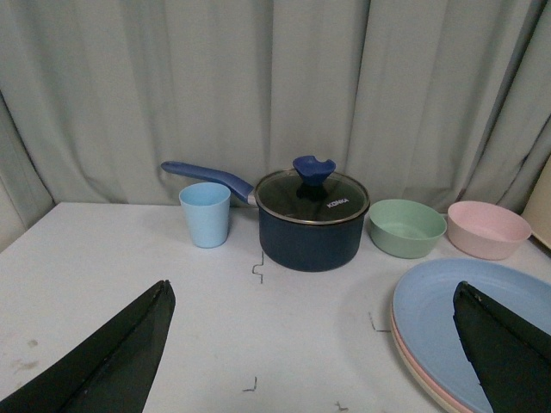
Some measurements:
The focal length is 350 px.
Operator: gripper to the cream-beige plate at (412, 369): go left or go right?
Robot: right
Operator: How far ahead, along the approach direction, is the cream-beige plate at (412, 369) from the gripper fingers?
Robot: roughly 139 millimetres
